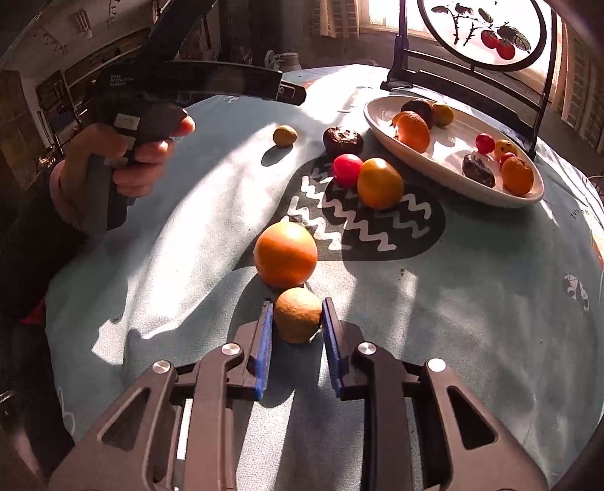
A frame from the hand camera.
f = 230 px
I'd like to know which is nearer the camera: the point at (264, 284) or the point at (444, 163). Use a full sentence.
Out of the point at (264, 284) and the point at (444, 163), closest to the camera is the point at (264, 284).
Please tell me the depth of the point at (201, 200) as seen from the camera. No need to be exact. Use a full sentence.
The distance from the camera to the point at (201, 200) is 8 in.
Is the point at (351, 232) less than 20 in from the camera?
yes
